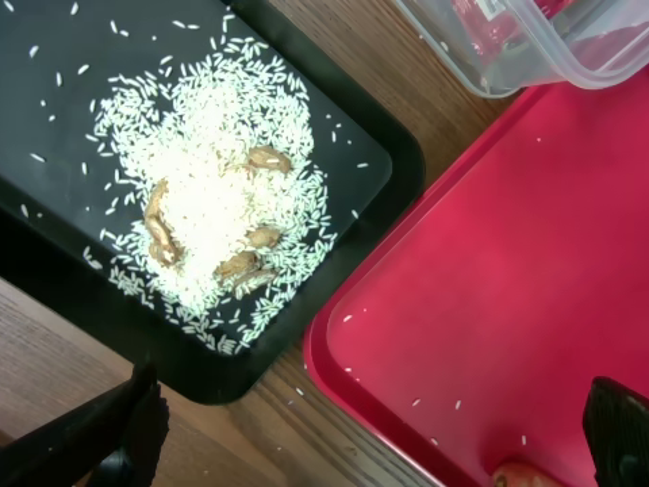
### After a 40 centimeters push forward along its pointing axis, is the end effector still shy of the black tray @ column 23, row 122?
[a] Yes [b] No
[b] No

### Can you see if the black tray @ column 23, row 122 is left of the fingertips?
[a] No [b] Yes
[b] Yes

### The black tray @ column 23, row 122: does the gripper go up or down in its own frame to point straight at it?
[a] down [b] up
[b] up

